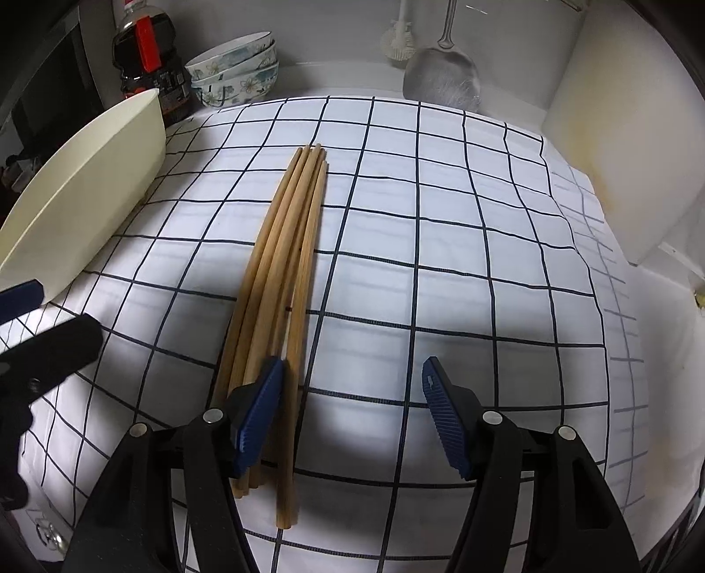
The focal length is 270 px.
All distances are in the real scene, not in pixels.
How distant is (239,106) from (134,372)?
0.301 meters

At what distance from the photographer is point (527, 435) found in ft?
0.216

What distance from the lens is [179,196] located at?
7.18 inches

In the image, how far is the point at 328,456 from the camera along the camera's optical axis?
105 mm

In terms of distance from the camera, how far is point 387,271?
0.151 meters

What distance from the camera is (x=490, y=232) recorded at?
0.166 meters

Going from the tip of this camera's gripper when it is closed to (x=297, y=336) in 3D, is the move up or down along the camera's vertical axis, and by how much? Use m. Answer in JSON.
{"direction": "up", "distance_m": 0.019}

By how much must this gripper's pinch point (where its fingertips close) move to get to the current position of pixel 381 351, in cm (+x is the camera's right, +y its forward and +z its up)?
(1.3, 0.0, 1.2)

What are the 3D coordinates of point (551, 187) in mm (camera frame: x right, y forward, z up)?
(196, 200, 113)

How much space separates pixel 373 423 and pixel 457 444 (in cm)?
5.0

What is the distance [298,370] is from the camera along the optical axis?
12.1 cm

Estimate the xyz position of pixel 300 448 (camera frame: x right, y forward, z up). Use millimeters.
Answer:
(-23, 106, -66)

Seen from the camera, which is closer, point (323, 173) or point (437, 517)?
point (437, 517)

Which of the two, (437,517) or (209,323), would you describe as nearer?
(437,517)

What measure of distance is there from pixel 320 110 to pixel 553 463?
0.303 m

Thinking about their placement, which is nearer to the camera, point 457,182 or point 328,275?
point 328,275

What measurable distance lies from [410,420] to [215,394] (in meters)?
0.092

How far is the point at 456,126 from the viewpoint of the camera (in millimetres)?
215

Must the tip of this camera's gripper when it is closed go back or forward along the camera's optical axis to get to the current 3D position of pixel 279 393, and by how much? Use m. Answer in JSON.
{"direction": "back", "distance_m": 0.022}

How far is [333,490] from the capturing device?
0.097 meters

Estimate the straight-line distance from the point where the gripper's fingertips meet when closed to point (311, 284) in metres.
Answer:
0.053

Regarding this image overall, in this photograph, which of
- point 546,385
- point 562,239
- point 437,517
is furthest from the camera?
point 562,239

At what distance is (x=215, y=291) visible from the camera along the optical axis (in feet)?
0.466

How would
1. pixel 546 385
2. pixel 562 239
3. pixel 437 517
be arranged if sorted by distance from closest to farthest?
1. pixel 437 517
2. pixel 546 385
3. pixel 562 239

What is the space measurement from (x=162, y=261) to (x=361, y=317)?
141mm

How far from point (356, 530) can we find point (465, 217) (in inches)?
7.71

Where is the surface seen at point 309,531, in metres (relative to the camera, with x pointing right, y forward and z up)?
(-0.019, 0.086, -0.101)
